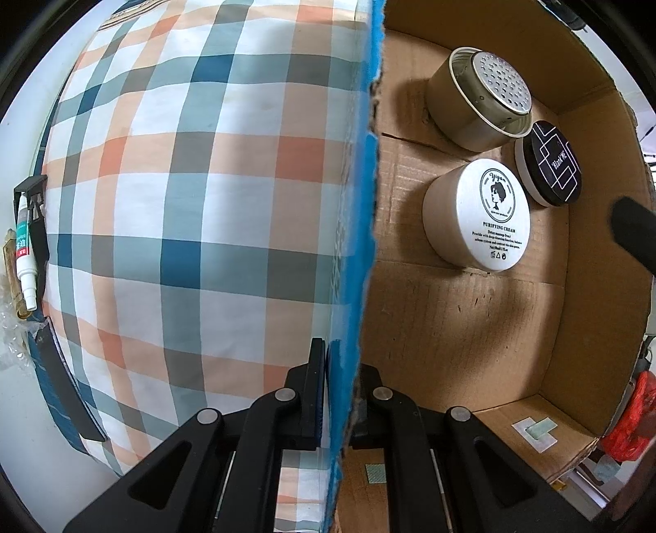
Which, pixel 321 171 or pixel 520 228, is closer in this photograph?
pixel 520 228

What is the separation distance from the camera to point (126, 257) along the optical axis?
149 mm

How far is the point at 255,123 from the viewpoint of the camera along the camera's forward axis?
0.150 meters

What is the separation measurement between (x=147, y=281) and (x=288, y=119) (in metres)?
0.159

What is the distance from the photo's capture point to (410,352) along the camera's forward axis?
163 millimetres

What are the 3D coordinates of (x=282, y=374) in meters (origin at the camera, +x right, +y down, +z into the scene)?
(-0.036, 0.073, 0.178)

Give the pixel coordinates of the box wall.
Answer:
(361, 254)

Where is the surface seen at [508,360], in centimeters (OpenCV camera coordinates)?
(15.8, 7.3, 17.3)

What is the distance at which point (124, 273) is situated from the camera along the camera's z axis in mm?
150

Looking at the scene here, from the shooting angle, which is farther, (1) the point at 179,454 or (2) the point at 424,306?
(2) the point at 424,306

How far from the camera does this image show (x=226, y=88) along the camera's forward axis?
141mm

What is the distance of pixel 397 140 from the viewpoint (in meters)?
0.145

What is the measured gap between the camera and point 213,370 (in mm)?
172

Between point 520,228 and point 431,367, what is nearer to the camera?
point 520,228

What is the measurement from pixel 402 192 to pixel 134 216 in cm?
19.4

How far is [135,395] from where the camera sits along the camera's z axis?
16.8 centimetres

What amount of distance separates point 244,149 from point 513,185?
18.0cm

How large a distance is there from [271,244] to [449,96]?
15.4 cm
